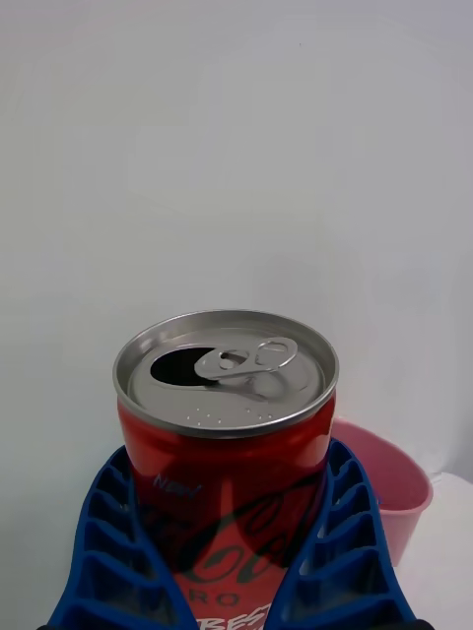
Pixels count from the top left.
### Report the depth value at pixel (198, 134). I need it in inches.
11.6

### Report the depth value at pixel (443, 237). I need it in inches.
21.2

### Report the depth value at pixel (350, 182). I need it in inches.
15.9

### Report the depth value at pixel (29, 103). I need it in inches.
9.0

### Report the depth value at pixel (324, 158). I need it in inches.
14.8

